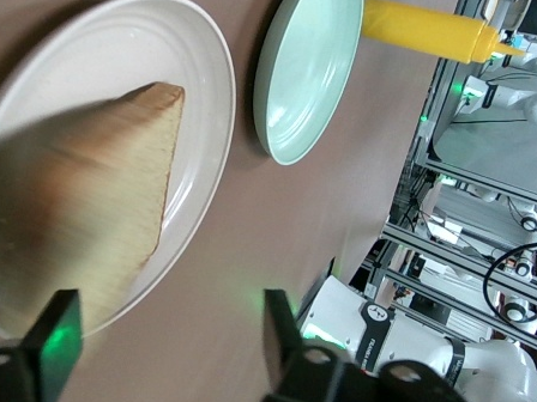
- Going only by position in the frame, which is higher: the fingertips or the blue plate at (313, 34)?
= the blue plate at (313, 34)
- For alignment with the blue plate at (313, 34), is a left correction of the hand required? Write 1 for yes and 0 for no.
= 0
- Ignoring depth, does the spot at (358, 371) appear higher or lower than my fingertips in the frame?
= lower
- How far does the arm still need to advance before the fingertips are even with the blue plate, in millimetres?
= 311
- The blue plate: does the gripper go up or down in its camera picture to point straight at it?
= up
